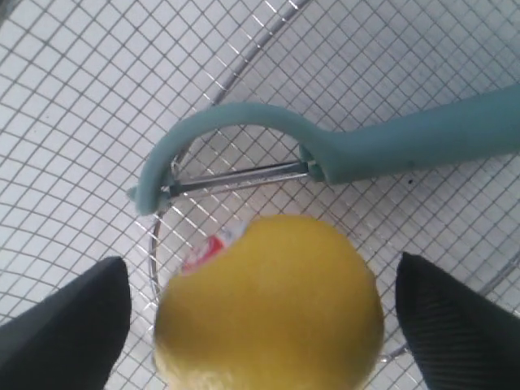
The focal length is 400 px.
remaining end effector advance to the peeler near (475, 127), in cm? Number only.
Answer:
3.0
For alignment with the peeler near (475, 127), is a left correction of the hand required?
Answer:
no
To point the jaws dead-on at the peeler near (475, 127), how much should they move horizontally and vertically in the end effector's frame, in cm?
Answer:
right 7.0, up 4.0
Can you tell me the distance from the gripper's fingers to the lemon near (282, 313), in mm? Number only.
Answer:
23
